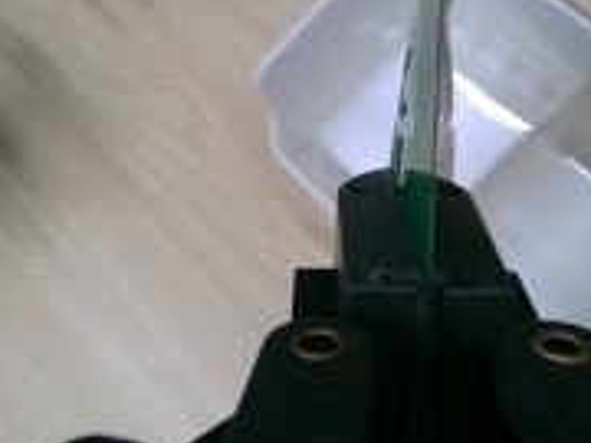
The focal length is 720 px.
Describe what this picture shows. A black gripper holds a thin green and white item edge-on near a white plastic container on a light wood-grain surface.
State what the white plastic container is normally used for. It is normally used for holding or sorting items.
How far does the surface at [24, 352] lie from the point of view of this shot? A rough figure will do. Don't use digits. forty-six centimetres
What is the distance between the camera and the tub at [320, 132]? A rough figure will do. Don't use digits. forty-three centimetres
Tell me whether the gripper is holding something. Yes, a thin green and white item.
